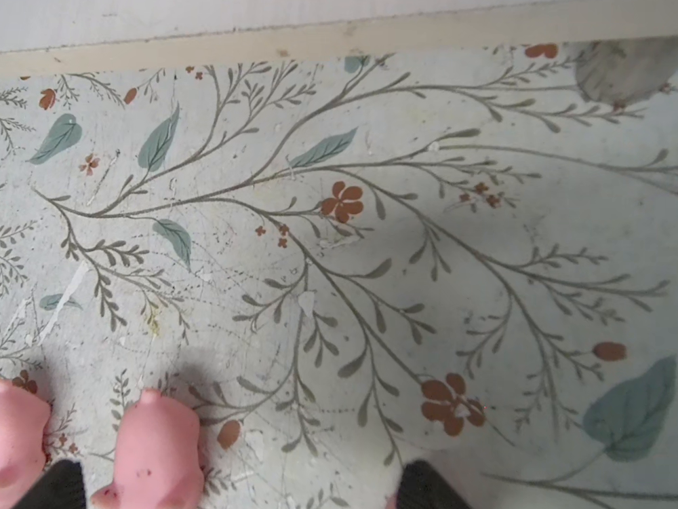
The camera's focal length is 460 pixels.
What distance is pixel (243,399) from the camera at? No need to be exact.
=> roughly 7in
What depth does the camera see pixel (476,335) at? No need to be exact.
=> roughly 7in
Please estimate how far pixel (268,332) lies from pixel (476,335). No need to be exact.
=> roughly 3in
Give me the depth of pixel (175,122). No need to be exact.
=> roughly 8in
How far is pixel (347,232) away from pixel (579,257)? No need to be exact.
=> roughly 3in
